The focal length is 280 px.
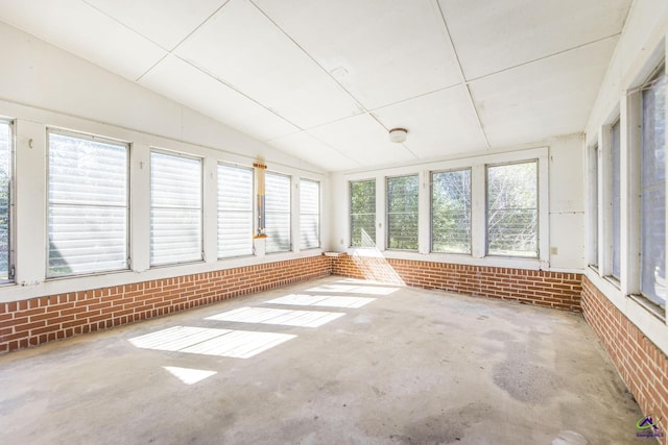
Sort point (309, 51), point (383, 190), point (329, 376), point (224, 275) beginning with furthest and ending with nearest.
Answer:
point (383, 190)
point (224, 275)
point (309, 51)
point (329, 376)

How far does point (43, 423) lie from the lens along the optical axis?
183 cm

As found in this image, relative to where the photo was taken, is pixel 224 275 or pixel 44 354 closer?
pixel 44 354

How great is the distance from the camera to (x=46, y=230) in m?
3.09

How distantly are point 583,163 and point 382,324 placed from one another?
3.80m

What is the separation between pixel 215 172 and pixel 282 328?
9.19ft

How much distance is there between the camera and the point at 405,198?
5.95 m

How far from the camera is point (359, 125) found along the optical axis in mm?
4480

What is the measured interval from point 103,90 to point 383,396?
15.2ft

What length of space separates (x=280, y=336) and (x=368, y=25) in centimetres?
338

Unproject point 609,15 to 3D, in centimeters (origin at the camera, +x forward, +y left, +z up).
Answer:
(222, -221, 167)

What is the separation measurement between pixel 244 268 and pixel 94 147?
277cm

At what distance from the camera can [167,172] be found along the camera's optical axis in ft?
13.5

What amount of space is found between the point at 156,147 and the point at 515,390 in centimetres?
497

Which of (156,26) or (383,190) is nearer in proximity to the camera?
(156,26)

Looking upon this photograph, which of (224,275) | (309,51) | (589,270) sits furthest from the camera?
(224,275)

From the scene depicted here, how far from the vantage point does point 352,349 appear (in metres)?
2.92

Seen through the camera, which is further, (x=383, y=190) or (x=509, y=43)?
(x=383, y=190)

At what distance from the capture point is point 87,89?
131 inches

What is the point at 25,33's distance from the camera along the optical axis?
2939 mm

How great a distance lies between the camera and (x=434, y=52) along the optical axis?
279 centimetres

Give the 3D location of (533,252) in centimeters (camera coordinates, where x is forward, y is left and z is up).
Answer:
(460, -333, -50)

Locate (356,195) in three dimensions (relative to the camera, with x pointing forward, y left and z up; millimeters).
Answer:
(6754, -549, 664)
